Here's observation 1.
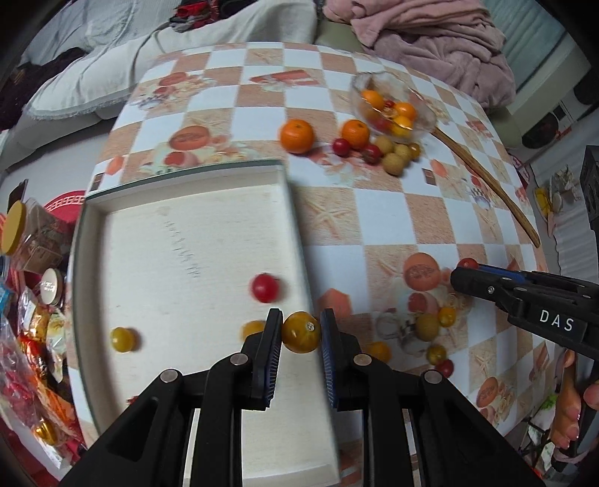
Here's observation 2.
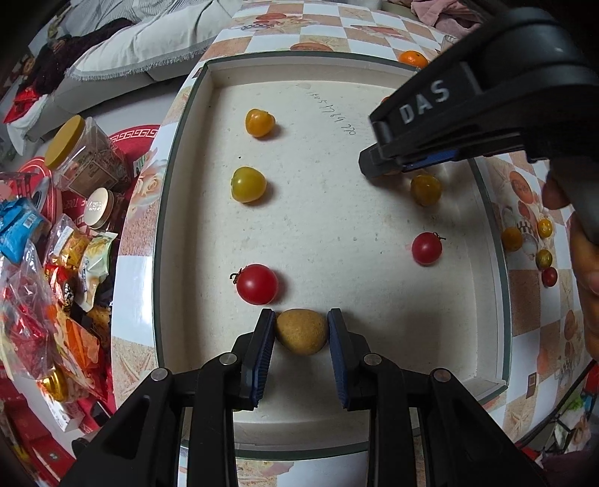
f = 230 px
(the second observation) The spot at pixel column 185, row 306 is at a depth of 12.4cm.
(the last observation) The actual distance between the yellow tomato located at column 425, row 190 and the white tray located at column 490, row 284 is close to 8.2cm.
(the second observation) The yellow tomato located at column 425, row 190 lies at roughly 13.3cm from the camera.
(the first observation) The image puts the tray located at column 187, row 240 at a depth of 18.7cm.
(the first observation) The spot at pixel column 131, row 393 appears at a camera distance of 13.9cm.
